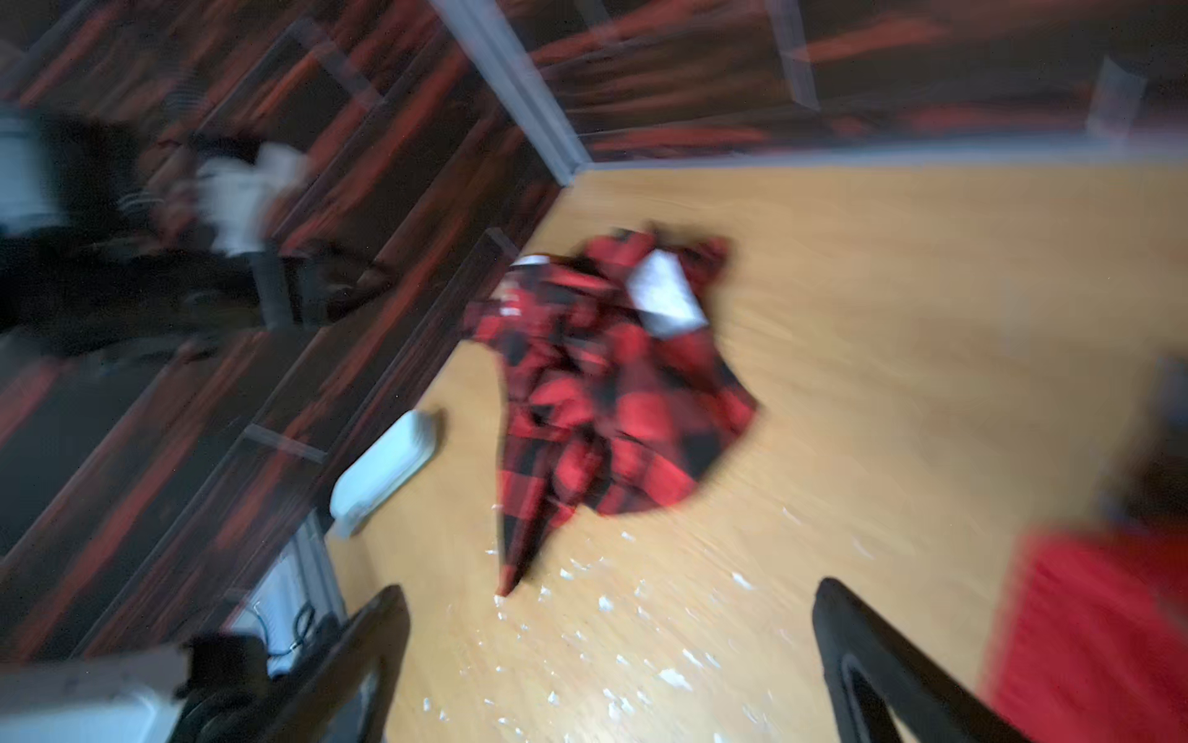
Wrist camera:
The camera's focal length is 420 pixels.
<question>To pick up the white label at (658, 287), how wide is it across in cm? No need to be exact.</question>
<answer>About 5cm.</answer>
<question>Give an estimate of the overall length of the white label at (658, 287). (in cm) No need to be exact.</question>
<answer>About 8cm.</answer>
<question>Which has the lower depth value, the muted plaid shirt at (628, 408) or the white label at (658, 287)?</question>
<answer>The muted plaid shirt.</answer>
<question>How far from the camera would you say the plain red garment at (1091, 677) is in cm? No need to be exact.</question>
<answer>About 20cm.</answer>
